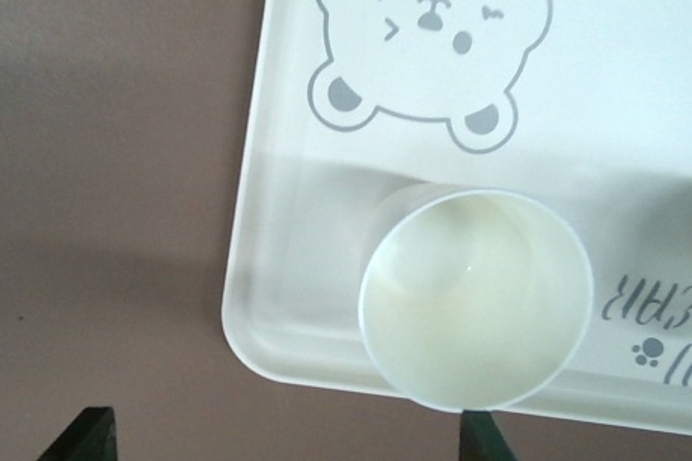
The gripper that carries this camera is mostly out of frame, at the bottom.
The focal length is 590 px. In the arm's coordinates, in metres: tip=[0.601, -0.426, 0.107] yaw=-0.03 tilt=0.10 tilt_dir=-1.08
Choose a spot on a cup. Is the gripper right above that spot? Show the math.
Cup: pixel (478, 282)
Where the gripper would land: (290, 318)
Offset right in the picture ≈ 0.086 m
Offset up in the picture ≈ 0.015 m
Picture right, in the arm's axes = (cos(yaw), sin(yaw)) = (cos(-0.03), sin(-0.03)) = (1.000, -0.030)
Picture up, in the arm's axes = (-sin(yaw), cos(yaw)) = (0.030, 1.000)
Move = offset right * picture right + offset up * picture up = 0.086 * (1.000, -0.030) + 0.015 * (0.030, 1.000) = (0.086, 0.012) m
Target = tip + move = (0.601, -0.426) + (0.086, 0.012) = (0.687, -0.414) m
Length of the move = sqrt(0.086^2 + 0.012^2) = 0.087 m
Lined up (within 0.02 m)? 0.087 >= 0.02, so no
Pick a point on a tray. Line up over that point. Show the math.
Tray: pixel (596, 64)
Where the gripper would land: (290, 318)
Offset right in the picture ≈ 0.136 m
Offset up in the picture ≈ 0.111 m
Picture right, in the arm's axes = (cos(yaw), sin(yaw)) = (cos(-0.03), sin(-0.03)) = (1.000, -0.030)
Picture up, in the arm's axes = (-sin(yaw), cos(yaw)) = (0.030, 1.000)
Move = offset right * picture right + offset up * picture up = 0.136 * (1.000, -0.030) + 0.111 * (0.030, 1.000) = (0.139, 0.107) m
Target = tip + move = (0.601, -0.426) + (0.139, 0.107) = (0.740, -0.319) m
Length of the move = sqrt(0.139^2 + 0.107^2) = 0.175 m
Lined up to begin with (within 0.02 m)? 0.175 >= 0.02, so no
